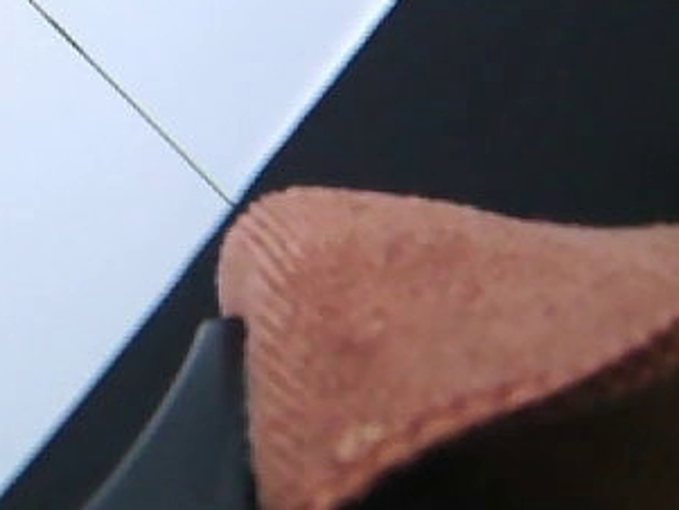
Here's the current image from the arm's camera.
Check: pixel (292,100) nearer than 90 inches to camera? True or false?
true
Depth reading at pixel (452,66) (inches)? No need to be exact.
40 inches
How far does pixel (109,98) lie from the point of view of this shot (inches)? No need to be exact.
38 inches
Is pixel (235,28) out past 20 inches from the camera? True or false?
true
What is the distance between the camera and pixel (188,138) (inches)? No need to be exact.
40 inches
